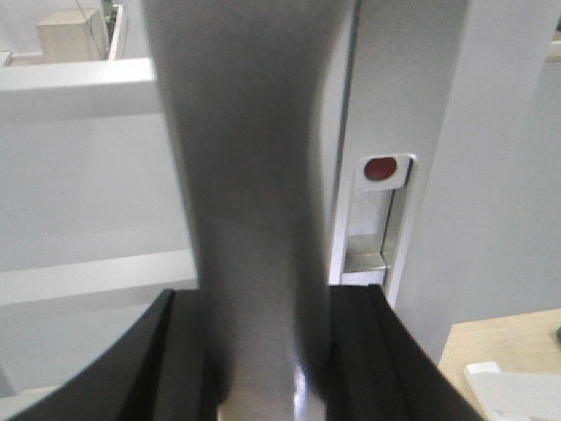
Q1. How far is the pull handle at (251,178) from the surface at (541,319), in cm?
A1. 140.9 cm

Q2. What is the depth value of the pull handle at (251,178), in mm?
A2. 70 mm

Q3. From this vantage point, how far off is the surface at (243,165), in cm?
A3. 6.9 cm

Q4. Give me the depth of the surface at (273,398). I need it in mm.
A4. 97 mm

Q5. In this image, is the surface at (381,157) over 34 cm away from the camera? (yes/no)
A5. no

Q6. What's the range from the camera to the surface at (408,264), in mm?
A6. 260 mm

